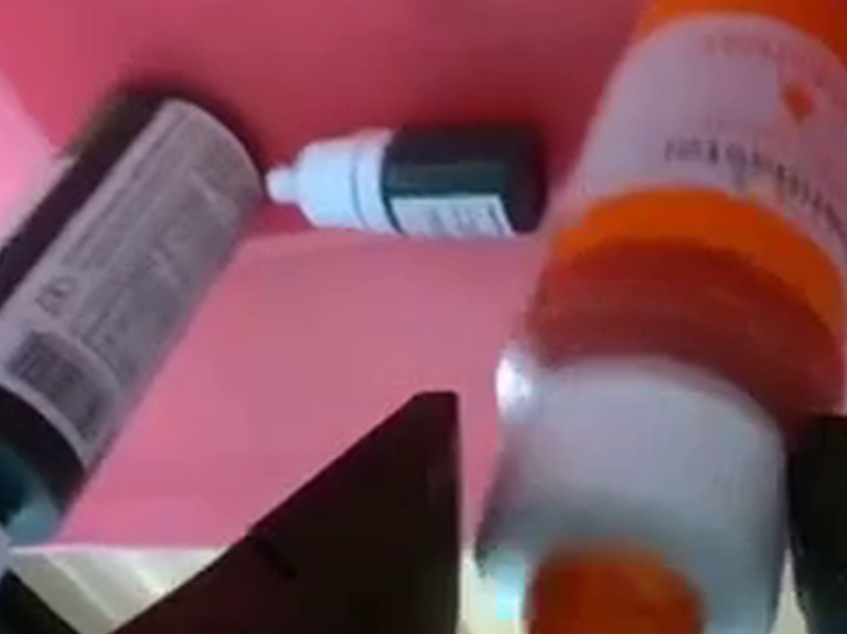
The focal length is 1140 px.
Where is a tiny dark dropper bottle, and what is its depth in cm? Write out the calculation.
Pixel: (425, 176)
Endpoints: (406, 127), (406, 236)
Apparent size = 236 - 127 = 109 px
Real size ≈ 1.8 cm
Depth = focal length · real size / apparent size = 1140 · 1.8 / 109 = 18.8 cm
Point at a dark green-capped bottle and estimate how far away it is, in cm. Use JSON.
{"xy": [19, 383], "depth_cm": 15.8}
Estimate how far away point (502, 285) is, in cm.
21.7
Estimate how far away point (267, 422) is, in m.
0.27
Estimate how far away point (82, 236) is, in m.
0.17
